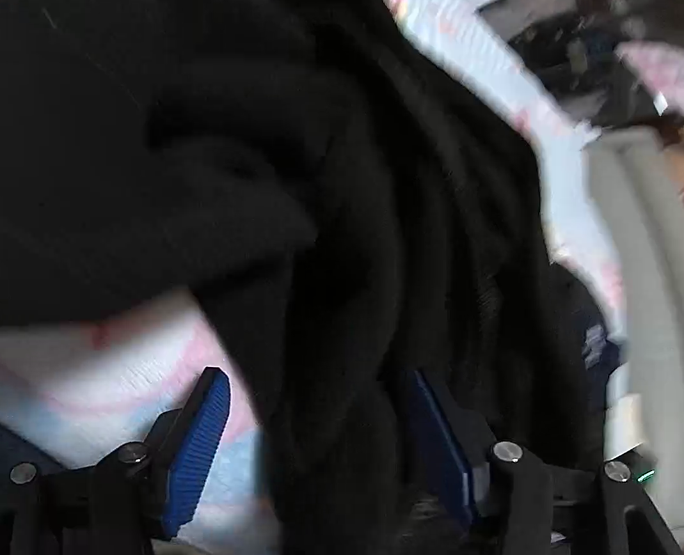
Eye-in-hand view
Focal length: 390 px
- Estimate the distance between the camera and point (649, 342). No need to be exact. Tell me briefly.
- 36 inches or so.
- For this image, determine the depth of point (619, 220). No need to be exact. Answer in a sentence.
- I'd say 47 inches.
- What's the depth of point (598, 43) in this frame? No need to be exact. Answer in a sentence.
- I'd estimate 63 inches.
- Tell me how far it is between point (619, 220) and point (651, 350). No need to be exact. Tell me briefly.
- Close to 20 inches.
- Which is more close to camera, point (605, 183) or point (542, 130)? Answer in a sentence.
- Pretty sure it's point (542, 130).
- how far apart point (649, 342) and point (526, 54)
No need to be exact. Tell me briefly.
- 67 inches
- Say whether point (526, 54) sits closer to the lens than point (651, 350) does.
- no
